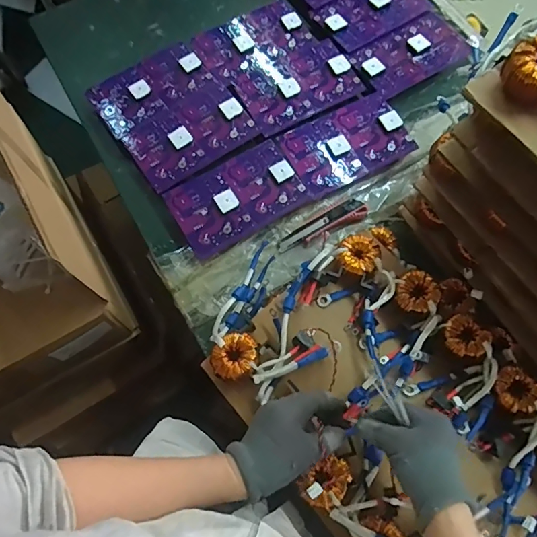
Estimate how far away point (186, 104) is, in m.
0.727
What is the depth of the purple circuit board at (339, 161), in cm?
70.8
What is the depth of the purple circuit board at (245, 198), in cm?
67.8
